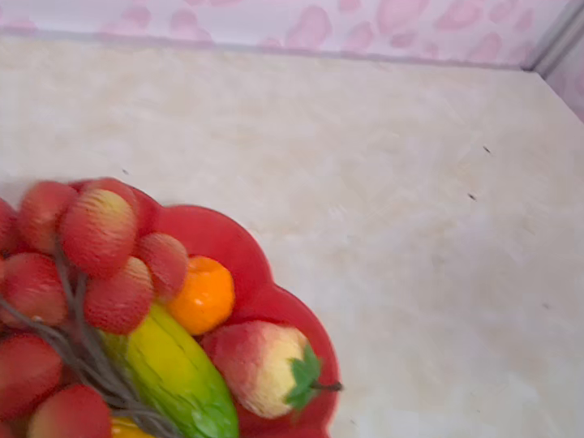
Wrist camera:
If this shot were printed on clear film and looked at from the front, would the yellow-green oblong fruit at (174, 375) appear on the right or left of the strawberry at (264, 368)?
Left.

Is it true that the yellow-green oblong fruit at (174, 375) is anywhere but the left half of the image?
No.

